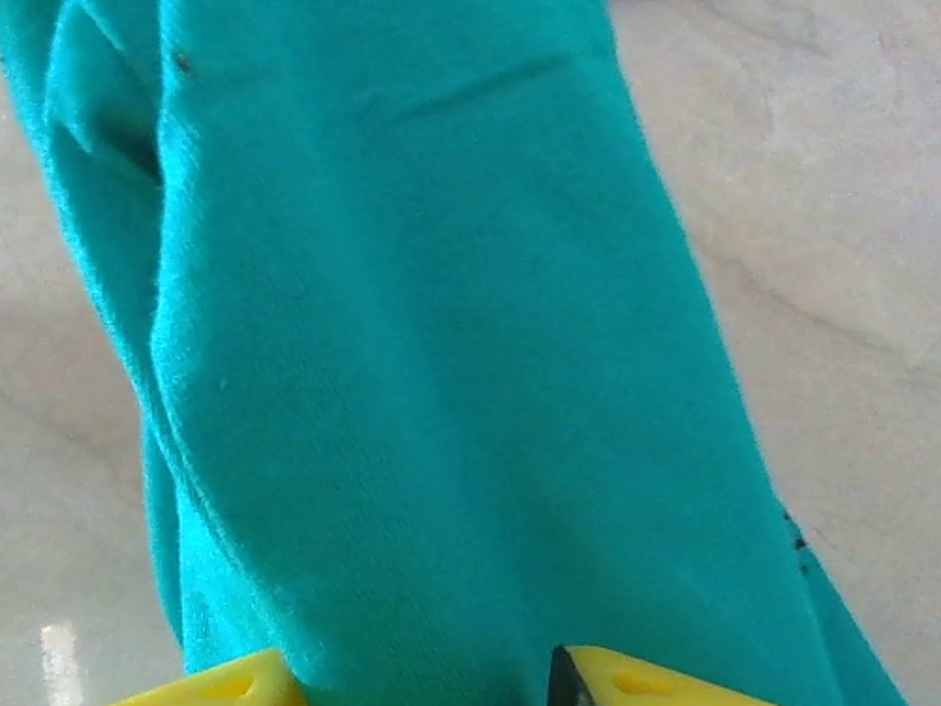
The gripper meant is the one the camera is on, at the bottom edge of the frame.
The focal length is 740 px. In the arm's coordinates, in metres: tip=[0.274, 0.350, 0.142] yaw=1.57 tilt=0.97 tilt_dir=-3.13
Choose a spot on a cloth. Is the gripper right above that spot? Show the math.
Cloth: pixel (374, 230)
Where the gripper would land: (433, 688)
Gap right in the picture ≈ -0.005 m
Gap up in the picture ≈ 0.047 m
Picture right, in the arm's axes = (cos(yaw), sin(yaw)) = (cos(1.57), sin(1.57)) = (0.001, 1.000)
Picture up, in the arm's axes = (-sin(yaw), cos(yaw)) = (-1.000, 0.001)
Move = gap right × picture right + gap up × picture up = -0.005 × (0.001, 1.000) + 0.047 × (-1.000, 0.001) = (-0.047, -0.005) m
Target = tip + move = (0.274, 0.350) + (-0.047, -0.005) = (0.227, 0.345) m
Distance to move = √((-0.047)² + (-0.005)²) = 0.047 m
Lined up (within 0.02 m)? 0.047 ≥ 0.02, so no
